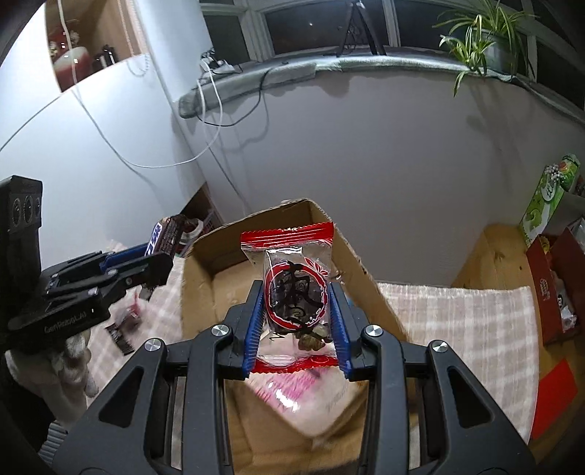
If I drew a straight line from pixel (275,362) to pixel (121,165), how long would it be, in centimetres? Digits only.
59.9
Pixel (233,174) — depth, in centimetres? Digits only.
69.8
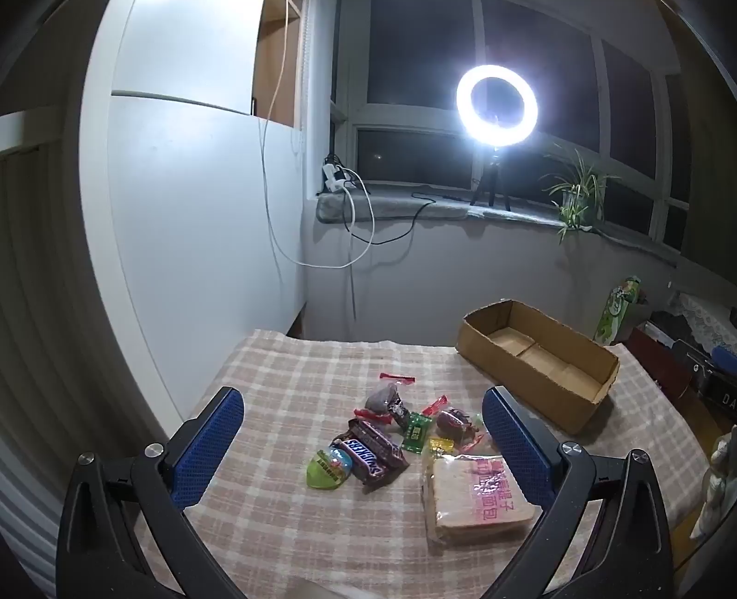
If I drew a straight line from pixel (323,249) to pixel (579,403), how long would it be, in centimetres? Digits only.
73.7
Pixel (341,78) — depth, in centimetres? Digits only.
113.9
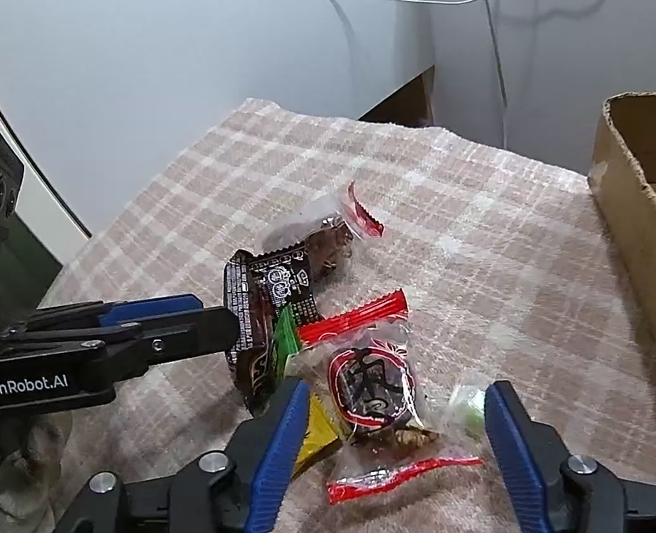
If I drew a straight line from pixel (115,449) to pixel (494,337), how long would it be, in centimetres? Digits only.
20.8
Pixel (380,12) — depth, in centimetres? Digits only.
50.3
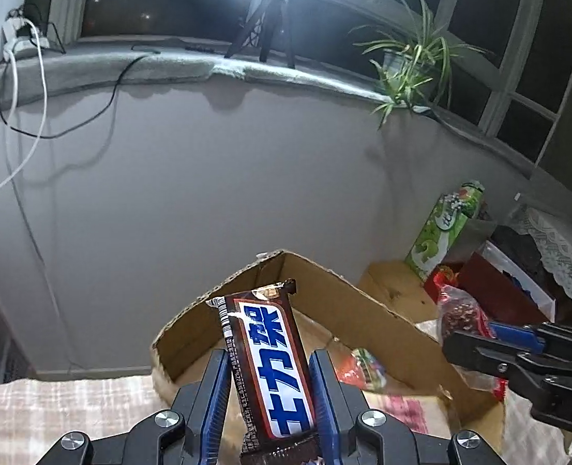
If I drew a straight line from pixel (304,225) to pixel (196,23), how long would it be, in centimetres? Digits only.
92.9
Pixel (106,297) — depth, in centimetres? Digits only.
61.4
